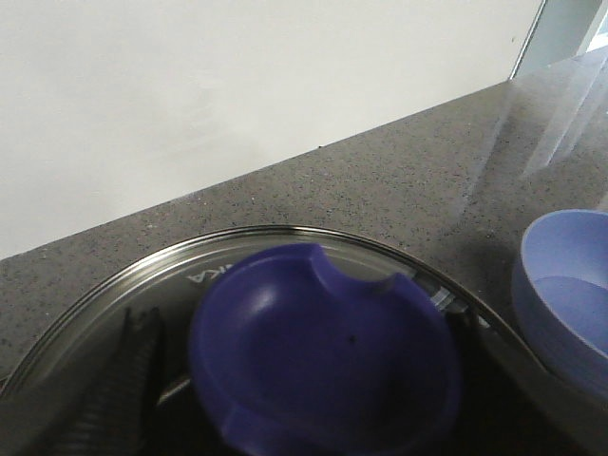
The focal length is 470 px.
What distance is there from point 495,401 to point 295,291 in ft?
0.152

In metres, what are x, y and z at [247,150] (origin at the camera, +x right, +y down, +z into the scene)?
(-0.053, -0.055, 0.436)

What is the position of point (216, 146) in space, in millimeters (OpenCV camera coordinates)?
(-77, -54, 409)

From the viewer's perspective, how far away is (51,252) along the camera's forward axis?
35.9 centimetres

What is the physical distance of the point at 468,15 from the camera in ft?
1.717

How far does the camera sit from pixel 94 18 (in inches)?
11.19

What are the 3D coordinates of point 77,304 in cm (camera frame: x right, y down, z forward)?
(-7.8, 3.3, 16.1)

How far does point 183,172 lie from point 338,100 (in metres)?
0.173

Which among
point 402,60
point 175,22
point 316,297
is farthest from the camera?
point 402,60

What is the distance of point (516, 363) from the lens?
0.084 meters

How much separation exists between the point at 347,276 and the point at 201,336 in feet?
0.117

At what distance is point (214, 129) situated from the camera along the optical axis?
39.6 cm

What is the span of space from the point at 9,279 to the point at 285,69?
267 mm

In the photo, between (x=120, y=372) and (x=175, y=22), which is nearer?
(x=120, y=372)

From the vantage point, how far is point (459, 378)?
94mm

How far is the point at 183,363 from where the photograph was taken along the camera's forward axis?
15.5cm

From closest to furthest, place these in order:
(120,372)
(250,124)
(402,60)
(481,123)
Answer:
1. (120,372)
2. (250,124)
3. (402,60)
4. (481,123)

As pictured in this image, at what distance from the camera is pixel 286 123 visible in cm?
44.7

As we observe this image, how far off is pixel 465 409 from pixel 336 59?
38.5cm

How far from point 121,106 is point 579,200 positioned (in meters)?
0.443

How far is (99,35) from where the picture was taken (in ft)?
0.957

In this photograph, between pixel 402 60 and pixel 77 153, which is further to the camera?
pixel 402 60

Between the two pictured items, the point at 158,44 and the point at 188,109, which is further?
the point at 188,109
